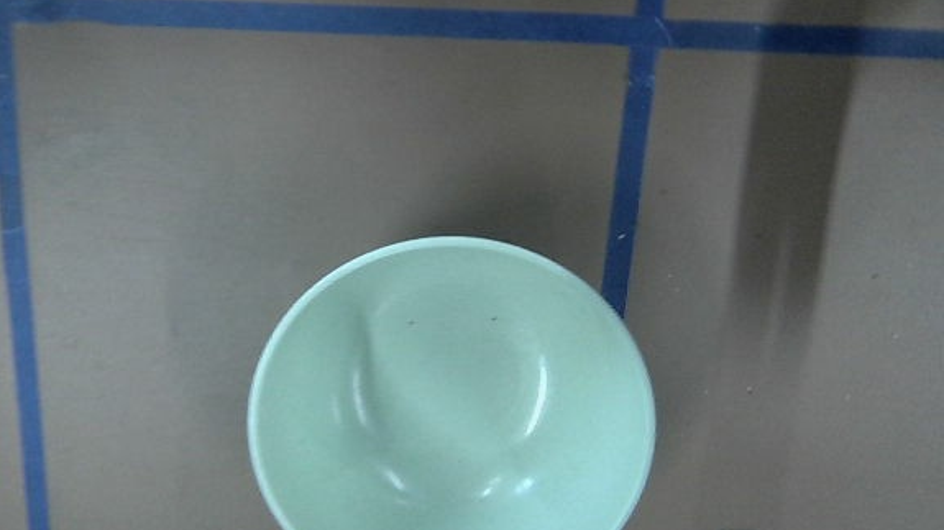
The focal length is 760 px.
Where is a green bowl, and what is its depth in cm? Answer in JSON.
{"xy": [453, 417], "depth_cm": 30.7}
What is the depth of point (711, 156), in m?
0.276
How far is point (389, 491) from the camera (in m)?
0.304
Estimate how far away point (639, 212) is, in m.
0.283
